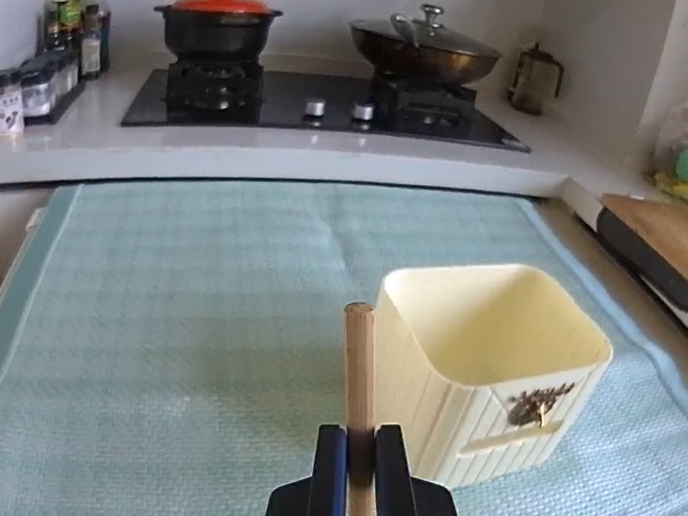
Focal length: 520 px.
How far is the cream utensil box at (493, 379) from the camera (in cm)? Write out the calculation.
Physical span ≈ 17.2 cm
Endpoints: (489, 266), (498, 474)
Apparent span = √((498 - 489)² + (474 - 266)²) = 208 px
Distance = focal length · physical span / apparent span = 520 · 17.2 / 208 = 43.0 cm
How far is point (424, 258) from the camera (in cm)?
67.5
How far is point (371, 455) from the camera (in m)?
0.116
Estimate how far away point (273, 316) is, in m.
0.529
